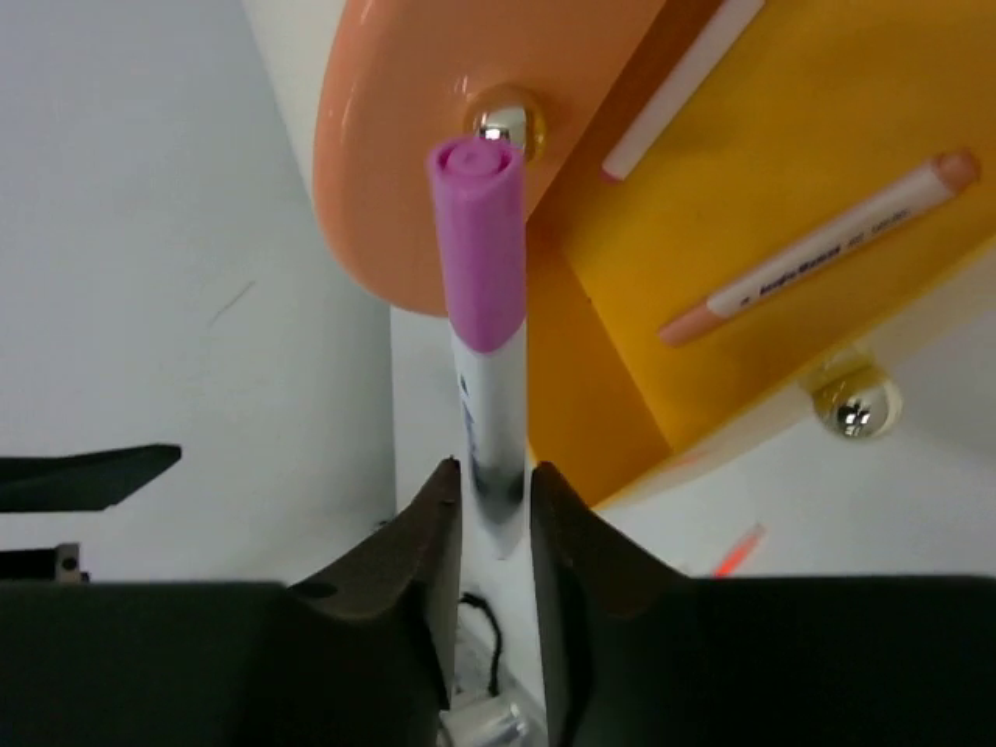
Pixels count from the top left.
From the jaws, how far left or right is the yellow-orange drawer at (872,94)?
=> 11.6 cm to the right
How far forward must the end effector still travel before its fingertips come level with the yellow-orange drawer at (872,94)?
=> Approx. 10.8 cm
does the tool need to go right to center on the white pen at (685,81)
(Y/N)
=> Y
How far past the fingertips, in the pointing direction, is the white pen at (685,81)?
=> Approx. 15.6 cm
How big is the gap between the gripper tips and the purple-capped pen at (486,343)?
=> Approx. 5.2 cm
